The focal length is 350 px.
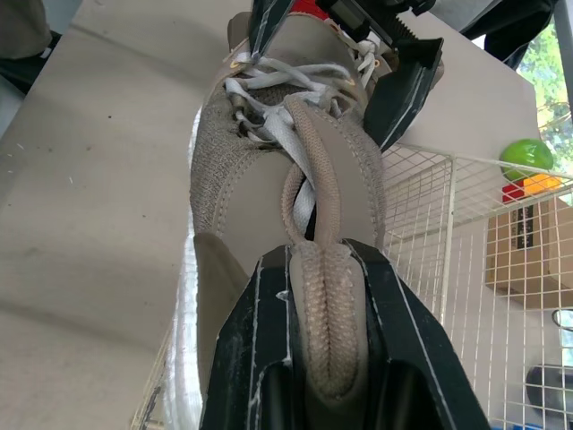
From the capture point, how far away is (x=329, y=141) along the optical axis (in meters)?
0.11

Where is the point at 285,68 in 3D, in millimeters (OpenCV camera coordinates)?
(0, -69, 159)

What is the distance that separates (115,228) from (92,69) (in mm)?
159

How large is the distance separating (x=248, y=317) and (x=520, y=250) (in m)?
0.46

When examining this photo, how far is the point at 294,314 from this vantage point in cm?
6.4

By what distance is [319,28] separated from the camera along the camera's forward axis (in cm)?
18.9

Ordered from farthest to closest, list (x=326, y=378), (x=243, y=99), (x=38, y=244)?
(x=38, y=244) > (x=243, y=99) > (x=326, y=378)

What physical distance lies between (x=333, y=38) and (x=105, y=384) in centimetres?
29.4

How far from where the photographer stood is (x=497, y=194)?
0.50 metres

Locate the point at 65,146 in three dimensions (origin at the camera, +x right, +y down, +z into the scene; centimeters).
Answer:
(-19.2, -6.3, 30.2)

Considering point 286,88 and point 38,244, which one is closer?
point 286,88

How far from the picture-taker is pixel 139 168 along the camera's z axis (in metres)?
0.32

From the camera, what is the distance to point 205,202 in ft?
0.41

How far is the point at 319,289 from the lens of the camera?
0.219 feet

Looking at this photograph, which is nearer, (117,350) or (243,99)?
(243,99)

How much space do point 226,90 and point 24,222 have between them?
0.22 metres

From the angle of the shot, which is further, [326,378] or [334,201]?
[334,201]

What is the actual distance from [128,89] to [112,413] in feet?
0.94

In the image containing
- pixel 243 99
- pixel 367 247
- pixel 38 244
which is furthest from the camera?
pixel 38 244

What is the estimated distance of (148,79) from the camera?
13.81 inches

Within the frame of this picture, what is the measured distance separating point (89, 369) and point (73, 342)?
0.078 feet

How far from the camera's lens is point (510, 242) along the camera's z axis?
0.43m

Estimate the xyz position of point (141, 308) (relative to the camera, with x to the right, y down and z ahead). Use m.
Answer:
(-0.123, 0.076, 0.294)
